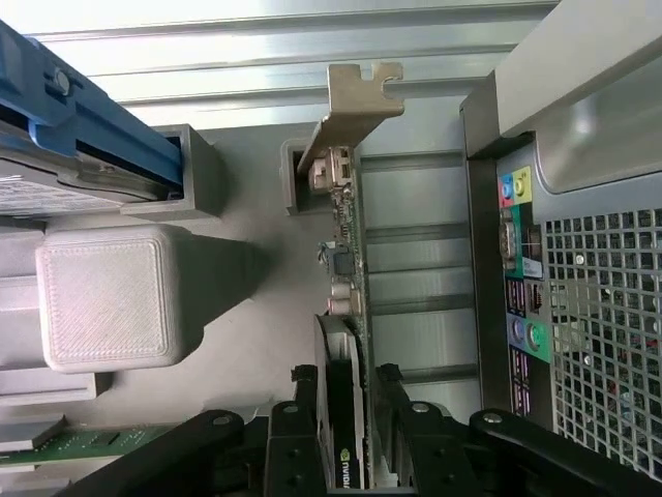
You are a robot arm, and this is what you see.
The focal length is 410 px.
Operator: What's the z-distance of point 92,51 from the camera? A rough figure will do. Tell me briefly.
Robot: Point 92,51 is at a depth of 22 cm.
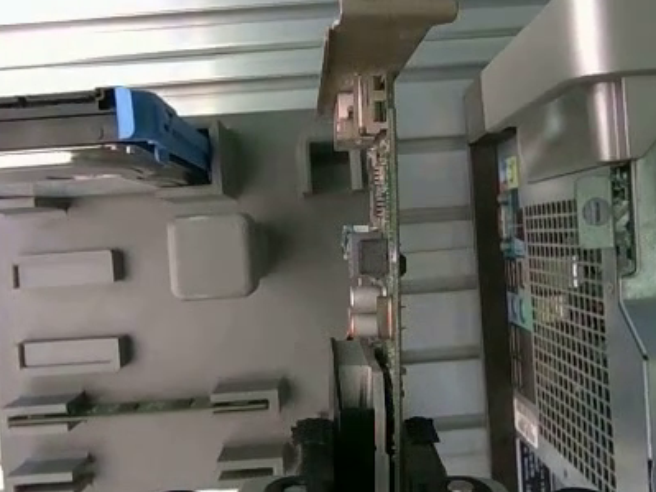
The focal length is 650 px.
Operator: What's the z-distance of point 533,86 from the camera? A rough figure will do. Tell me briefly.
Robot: Point 533,86 is at a depth of 24 cm.
